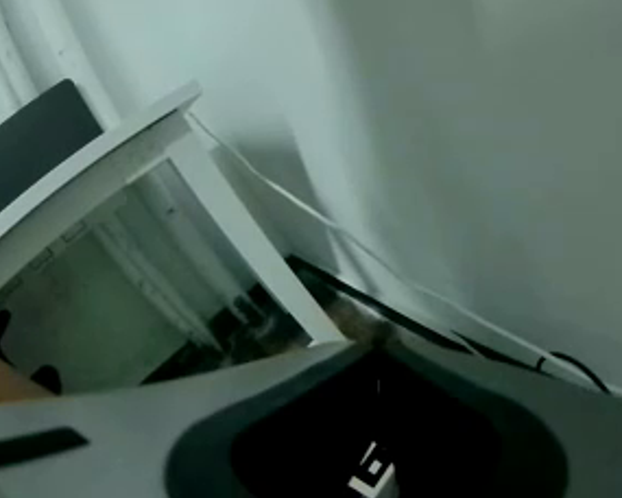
(1) What is the distance between the white table seen at (x=103, y=197) and the spot at pixel (x=581, y=9), measured point to point in m?
Solution: 0.559
(2) Please verify whether the lens is less than 0.08 m from the spot at pixel (x=581, y=9). Return a boolean.
Solution: false
(3) How far does the spot at pixel (x=487, y=199) sit from the spot at pixel (x=236, y=346) in m?
Solution: 1.102
